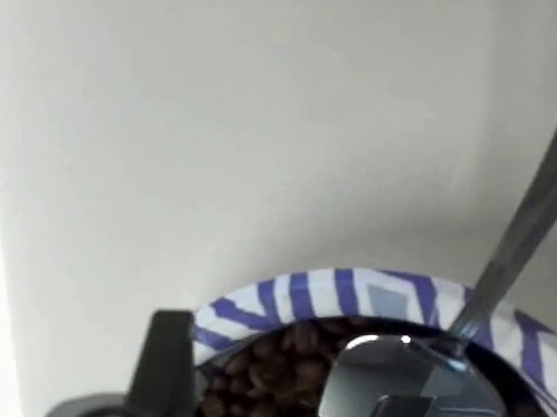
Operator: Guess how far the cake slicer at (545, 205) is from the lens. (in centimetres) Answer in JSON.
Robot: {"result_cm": 17.3}
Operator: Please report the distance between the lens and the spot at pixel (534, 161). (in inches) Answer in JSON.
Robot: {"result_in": 9.1}
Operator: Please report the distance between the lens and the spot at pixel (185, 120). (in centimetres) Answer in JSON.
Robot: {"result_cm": 24.2}
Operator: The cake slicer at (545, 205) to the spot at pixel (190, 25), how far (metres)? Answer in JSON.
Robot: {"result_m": 0.108}
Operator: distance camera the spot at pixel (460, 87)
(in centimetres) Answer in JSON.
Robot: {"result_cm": 22.7}
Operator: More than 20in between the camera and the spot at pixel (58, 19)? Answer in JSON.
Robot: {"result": false}
